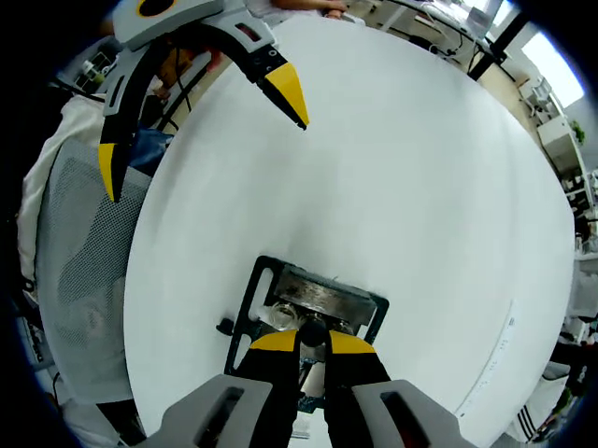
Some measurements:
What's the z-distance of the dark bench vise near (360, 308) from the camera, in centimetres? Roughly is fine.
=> 14
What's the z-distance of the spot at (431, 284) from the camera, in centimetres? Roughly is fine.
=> 18
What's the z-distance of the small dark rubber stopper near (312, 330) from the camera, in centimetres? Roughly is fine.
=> 12
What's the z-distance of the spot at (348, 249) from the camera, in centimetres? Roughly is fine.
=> 19
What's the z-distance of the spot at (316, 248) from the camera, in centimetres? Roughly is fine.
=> 19
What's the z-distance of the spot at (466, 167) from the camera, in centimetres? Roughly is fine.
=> 19
